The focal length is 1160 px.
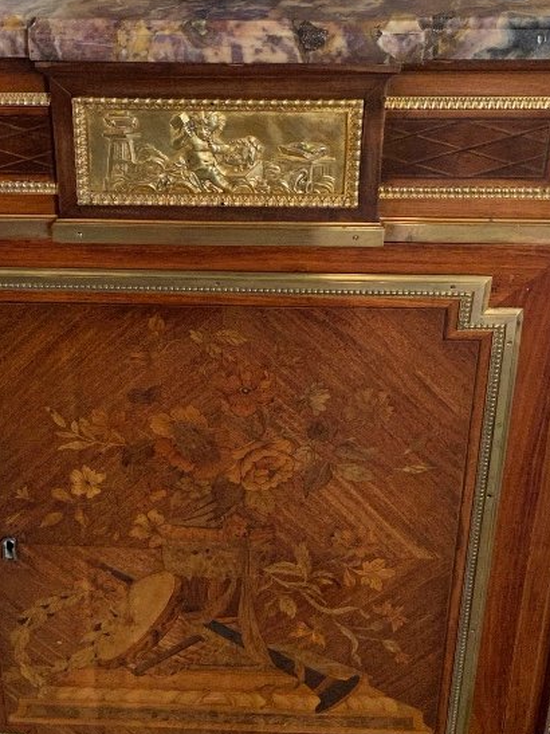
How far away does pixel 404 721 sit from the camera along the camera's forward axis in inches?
47.9

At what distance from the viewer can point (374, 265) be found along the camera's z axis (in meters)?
0.95

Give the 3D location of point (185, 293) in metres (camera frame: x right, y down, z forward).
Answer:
(-0.08, -0.06, 0.97)

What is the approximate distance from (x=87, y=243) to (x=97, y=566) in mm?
352

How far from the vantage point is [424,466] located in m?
1.07

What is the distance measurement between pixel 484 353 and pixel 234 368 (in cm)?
22

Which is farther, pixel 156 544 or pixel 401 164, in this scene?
pixel 156 544

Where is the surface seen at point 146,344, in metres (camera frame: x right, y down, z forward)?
(-0.11, -0.02, 1.01)

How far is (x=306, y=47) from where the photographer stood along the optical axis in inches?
32.4

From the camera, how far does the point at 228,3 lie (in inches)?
34.1

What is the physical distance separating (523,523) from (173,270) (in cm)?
41

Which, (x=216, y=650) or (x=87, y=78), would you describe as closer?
(x=87, y=78)

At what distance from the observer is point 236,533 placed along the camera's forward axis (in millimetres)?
1109

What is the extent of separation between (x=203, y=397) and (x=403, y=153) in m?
0.29

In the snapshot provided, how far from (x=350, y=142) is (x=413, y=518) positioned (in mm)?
384

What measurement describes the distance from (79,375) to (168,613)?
0.92 ft

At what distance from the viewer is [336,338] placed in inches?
39.3

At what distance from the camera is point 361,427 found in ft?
3.44

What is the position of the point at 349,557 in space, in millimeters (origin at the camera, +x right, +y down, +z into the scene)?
(69, 178, 1118)

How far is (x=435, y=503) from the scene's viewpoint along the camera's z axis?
1088 millimetres
